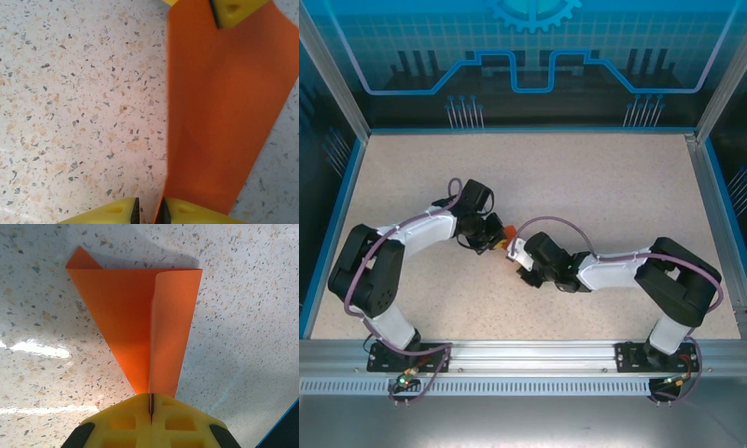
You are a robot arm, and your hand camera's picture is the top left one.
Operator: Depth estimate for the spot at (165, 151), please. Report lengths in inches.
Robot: about 4.7 in
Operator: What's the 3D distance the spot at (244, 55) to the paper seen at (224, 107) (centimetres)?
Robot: about 3.2 cm
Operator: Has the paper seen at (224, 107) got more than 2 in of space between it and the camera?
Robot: yes
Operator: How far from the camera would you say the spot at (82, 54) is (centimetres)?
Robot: about 13.0 cm
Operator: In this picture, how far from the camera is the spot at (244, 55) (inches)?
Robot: about 5.2 in
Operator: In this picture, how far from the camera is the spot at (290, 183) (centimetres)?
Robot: about 12.4 cm
